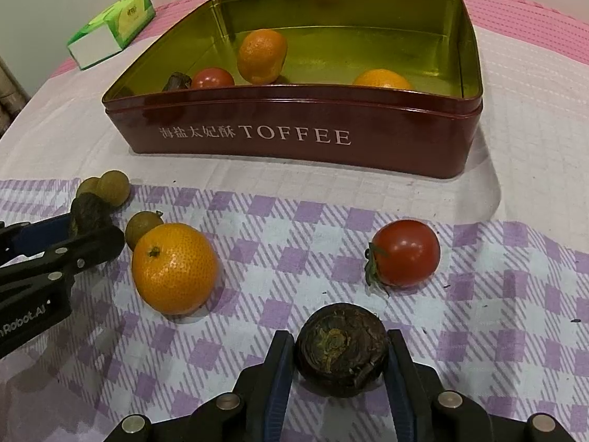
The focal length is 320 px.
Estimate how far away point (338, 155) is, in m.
0.16
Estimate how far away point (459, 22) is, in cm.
19.2
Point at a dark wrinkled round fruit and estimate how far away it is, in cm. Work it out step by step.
Position in the image: (343, 342)
Edges: (317, 386), (367, 311)
Span in the image = sqrt((367 - 317)^2 + (386 - 311)^2) = 90 px
True span ≈ 3.2 cm
Depth = focal length * true span / span in the image = 320 * 3.2 / 90 = 11.4 cm
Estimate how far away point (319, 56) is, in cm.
22.4
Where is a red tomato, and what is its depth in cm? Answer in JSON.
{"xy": [207, 78], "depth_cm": 18.3}
